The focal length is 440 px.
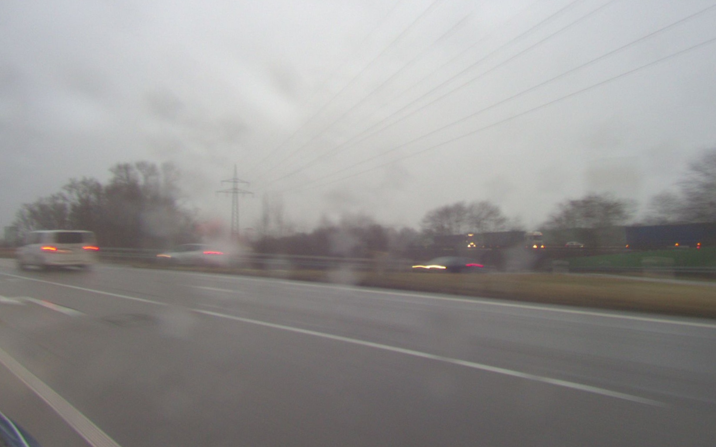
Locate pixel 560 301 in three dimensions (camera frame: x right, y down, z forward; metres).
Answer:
(4.20, 1.57, 8.89)

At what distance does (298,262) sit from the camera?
36.4 metres

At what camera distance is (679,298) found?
27.5ft

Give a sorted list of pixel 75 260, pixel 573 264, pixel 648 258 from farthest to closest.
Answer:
pixel 573 264 > pixel 648 258 > pixel 75 260

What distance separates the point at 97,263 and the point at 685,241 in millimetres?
72324

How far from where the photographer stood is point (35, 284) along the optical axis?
15.1 m

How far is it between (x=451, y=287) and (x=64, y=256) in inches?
636

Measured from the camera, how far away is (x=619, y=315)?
7.83 meters

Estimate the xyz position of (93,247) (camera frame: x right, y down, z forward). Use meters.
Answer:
(-11.59, 1.00, 19.45)

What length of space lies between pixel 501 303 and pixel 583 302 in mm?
1650

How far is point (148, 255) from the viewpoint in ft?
135

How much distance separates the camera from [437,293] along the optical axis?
10795 mm

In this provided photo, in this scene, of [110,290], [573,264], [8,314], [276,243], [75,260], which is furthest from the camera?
[573,264]

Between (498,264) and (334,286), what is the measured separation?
209ft

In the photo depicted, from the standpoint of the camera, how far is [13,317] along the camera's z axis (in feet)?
28.5

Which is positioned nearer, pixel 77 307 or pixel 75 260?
pixel 77 307

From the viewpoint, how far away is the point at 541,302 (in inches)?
355

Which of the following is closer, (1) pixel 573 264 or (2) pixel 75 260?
(2) pixel 75 260

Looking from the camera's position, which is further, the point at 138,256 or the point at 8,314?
the point at 138,256

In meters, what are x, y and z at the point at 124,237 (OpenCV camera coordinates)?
(-25.66, 1.56, 48.64)

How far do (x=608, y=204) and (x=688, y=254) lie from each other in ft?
80.6

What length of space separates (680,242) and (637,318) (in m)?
69.1

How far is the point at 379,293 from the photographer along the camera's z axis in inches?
447
